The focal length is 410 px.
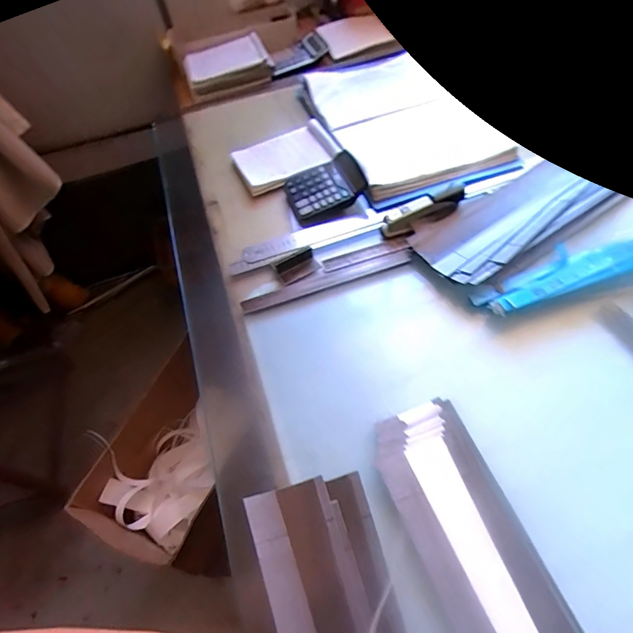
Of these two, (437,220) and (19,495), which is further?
(19,495)

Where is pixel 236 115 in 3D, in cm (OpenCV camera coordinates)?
(-19.6, -49.2, 99.3)

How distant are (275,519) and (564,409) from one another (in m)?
0.393

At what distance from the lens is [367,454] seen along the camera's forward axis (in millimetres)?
504

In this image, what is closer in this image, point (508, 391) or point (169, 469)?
point (508, 391)

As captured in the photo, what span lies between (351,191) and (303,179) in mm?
118

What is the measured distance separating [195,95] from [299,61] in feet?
1.100

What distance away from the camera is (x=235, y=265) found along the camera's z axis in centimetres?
72.0

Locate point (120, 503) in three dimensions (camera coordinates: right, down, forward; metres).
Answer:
(-0.432, 0.411, 0.895)

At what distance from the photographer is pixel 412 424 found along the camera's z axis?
0.522 m

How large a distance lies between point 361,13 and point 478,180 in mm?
984

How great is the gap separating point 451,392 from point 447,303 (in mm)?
157

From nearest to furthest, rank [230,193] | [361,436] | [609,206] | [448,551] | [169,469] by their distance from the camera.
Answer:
1. [448,551]
2. [361,436]
3. [609,206]
4. [230,193]
5. [169,469]

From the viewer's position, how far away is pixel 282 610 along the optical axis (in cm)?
42.4

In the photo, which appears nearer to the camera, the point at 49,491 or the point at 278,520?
the point at 278,520

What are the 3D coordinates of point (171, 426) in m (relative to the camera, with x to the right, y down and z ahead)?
(-0.362, 0.276, 1.016)

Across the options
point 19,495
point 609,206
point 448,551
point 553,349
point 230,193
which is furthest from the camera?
point 19,495

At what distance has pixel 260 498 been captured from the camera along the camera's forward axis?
1.582ft

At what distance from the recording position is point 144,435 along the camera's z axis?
97.0 centimetres

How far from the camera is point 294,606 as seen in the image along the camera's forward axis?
43.2 centimetres

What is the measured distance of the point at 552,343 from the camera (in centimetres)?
58.8

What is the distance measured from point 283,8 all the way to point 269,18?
6.3cm

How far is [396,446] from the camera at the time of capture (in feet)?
1.633
